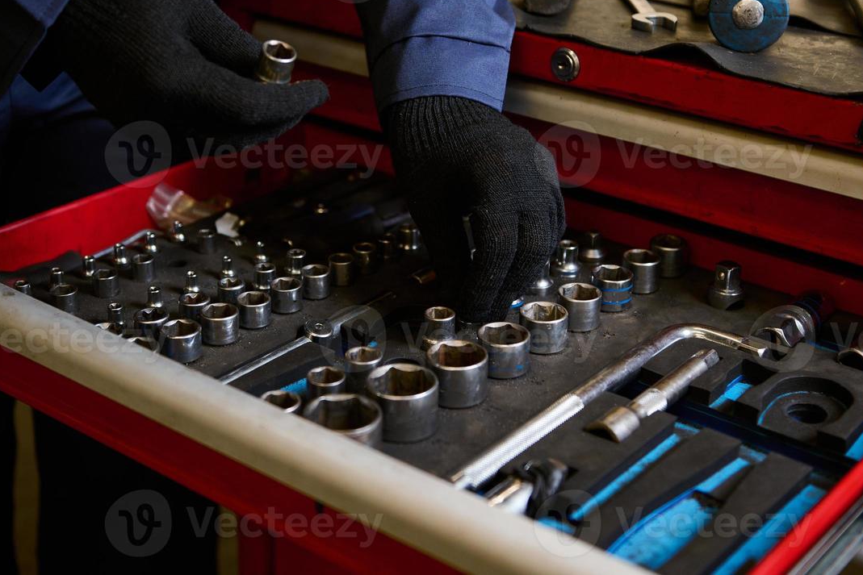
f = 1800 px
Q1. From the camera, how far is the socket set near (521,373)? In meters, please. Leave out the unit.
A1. 1.067

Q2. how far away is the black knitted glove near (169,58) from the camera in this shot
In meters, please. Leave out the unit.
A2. 1.064

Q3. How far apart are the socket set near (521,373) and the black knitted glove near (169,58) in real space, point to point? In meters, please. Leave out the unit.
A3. 0.281

